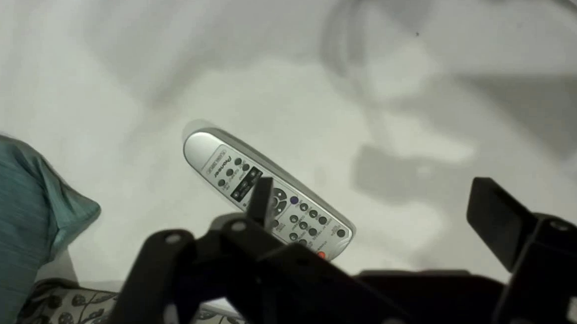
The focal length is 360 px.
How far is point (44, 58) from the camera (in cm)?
31.4
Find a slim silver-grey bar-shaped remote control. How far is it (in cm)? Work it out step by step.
Position in the image: (306, 214)
Endpoints: (188, 132), (341, 252)
Span in the image = √((341 − 188)² + (252 − 132)²) = 194 px
Actual span ≈ 17.5 cm
Depth = focal length × actual span / span in the image = 360 × 17.5 / 194 = 32.5 cm
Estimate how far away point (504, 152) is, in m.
0.311
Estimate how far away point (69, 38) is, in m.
0.310
